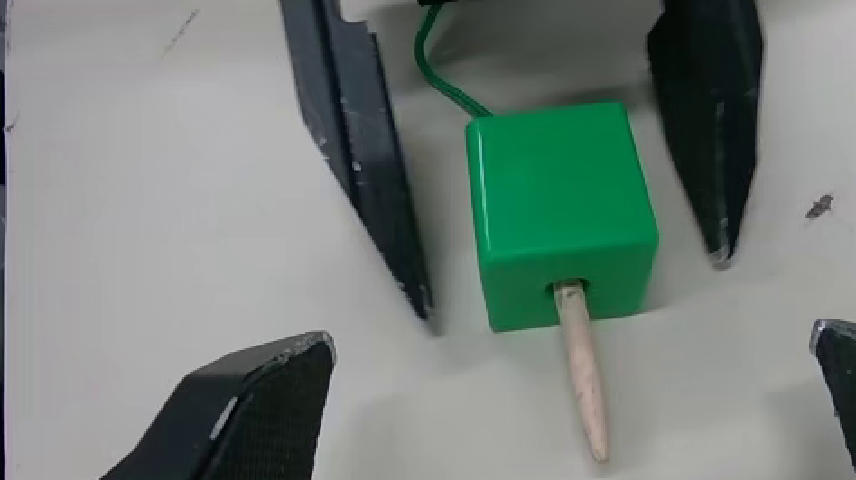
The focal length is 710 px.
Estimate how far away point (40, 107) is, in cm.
16.6
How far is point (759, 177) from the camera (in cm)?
14.4
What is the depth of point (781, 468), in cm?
11.8
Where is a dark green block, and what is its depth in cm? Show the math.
Pixel: (562, 213)
Edge pixels: (475, 226), (650, 203)
Span in pixels = √((650 - 475)² + (226 - 203)²) = 177 px
True span ≈ 2.8 cm
Depth = focal length · true span / span in pixels = 710 · 2.8 / 177 = 11.2 cm
